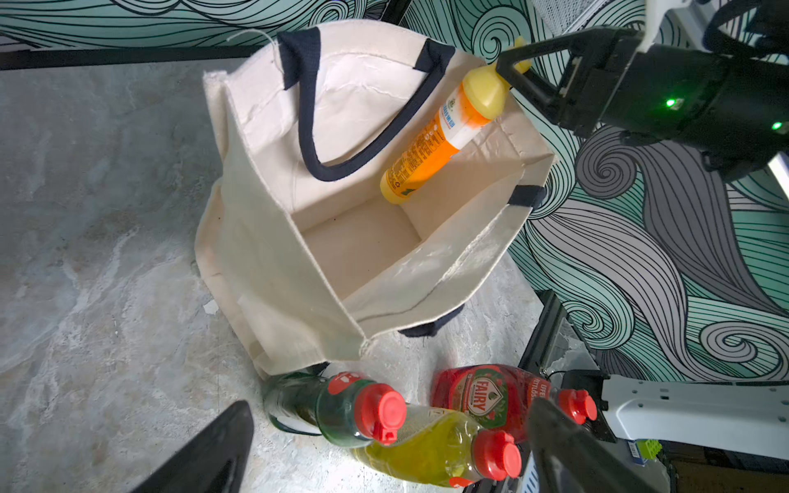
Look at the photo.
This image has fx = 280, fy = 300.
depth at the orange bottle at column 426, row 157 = 0.351 meters
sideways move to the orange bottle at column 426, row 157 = right by 0.048 meters
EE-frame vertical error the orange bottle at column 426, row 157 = up by 0.029 meters
